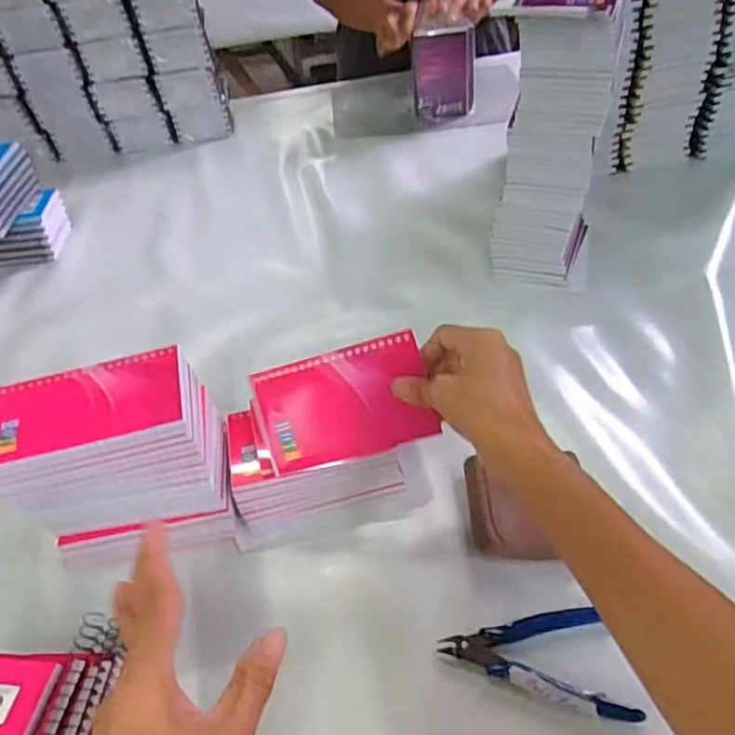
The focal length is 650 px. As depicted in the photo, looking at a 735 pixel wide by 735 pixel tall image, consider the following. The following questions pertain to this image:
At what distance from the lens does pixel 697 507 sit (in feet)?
1.587

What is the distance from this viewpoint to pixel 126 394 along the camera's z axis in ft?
1.492

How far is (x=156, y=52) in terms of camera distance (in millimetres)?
1030

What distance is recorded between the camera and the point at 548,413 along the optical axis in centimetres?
59.4

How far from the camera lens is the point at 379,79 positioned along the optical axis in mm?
1209

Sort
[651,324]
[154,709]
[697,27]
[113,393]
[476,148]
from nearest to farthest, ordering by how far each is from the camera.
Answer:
[154,709], [113,393], [651,324], [697,27], [476,148]

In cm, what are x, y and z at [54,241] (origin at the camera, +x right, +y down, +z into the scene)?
(-42.5, -17.1, 88.4)

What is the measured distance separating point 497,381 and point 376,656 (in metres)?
0.205

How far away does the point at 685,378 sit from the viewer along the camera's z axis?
59.7 centimetres

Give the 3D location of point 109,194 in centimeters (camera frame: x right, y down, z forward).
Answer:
(-40.8, -27.3, 102.9)

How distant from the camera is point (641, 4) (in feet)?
2.447

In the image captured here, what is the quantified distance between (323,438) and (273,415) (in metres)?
0.043

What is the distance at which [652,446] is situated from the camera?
20.94 inches

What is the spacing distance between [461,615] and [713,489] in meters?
0.221

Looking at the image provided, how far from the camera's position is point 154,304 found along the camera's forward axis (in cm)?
76.9

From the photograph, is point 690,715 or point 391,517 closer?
point 690,715

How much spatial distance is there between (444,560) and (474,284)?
13.96 inches

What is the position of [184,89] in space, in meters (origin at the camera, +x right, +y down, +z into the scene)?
(-0.300, -0.455, 1.066)

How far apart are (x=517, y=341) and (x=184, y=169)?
68.1cm

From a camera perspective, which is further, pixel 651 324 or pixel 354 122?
pixel 354 122

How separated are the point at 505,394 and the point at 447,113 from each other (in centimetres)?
81.7

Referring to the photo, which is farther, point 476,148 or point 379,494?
point 476,148

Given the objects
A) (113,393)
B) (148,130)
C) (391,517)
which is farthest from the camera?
(148,130)
